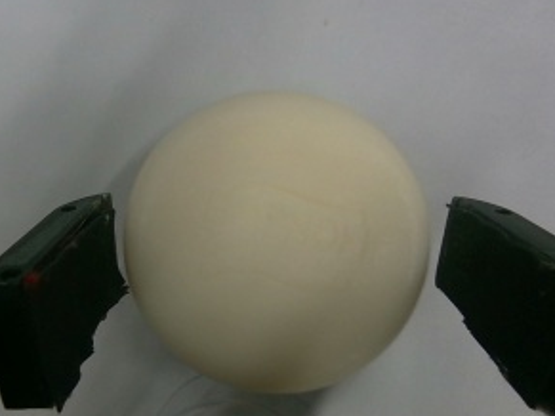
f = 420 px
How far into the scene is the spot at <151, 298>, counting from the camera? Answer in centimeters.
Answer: The depth is 7 cm.
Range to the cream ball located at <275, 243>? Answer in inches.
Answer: Approximately 3 in.
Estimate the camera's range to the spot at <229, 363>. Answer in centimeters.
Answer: About 7 cm.
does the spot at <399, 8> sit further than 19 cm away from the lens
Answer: no
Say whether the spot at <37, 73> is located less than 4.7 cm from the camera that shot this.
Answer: no
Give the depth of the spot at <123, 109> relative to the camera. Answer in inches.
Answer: Roughly 5 in.
